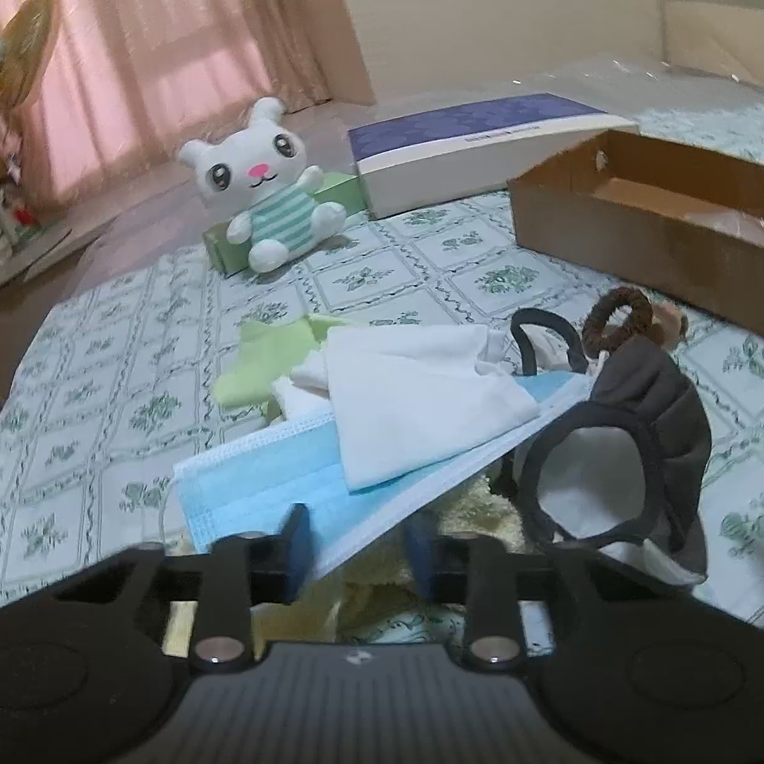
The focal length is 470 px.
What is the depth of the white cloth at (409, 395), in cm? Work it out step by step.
True span ≈ 7.7 cm
Endpoints: (333, 410), (510, 376)
Span in pixels = √((510 - 333)² + (410 - 376)²) = 180 px
Depth = focal length × true span / span in pixels = 470 × 7.7 / 180 = 20.1 cm
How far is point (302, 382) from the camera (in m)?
0.230
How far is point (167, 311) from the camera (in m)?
0.482
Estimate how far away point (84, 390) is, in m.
0.408
